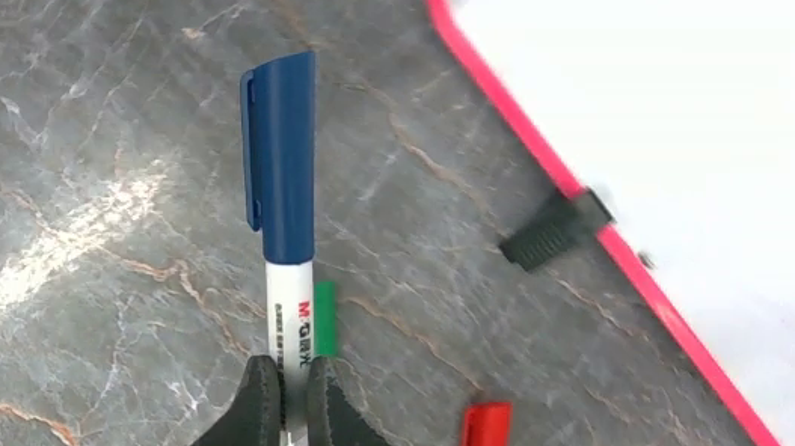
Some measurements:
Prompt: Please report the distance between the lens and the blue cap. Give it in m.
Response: 0.124 m.

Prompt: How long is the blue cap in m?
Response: Best guess, 0.039 m.

